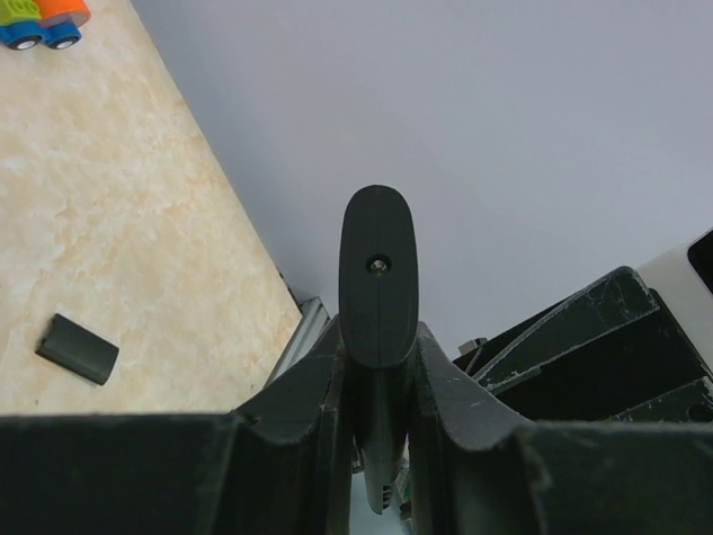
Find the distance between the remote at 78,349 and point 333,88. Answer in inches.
19.2 in

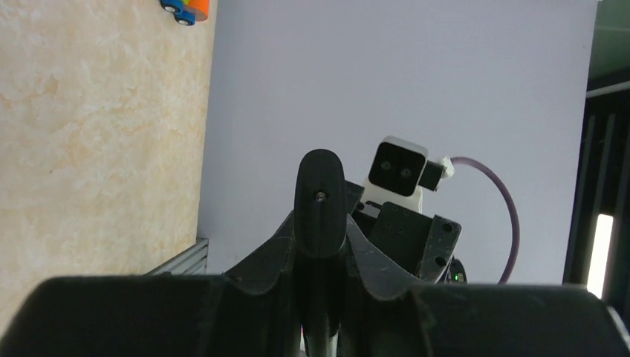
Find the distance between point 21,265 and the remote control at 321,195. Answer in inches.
15.2 in

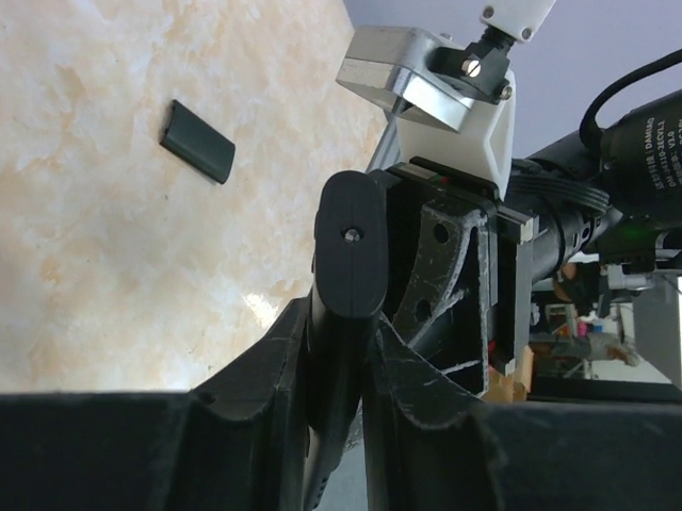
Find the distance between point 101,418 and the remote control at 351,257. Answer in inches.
2.4 in

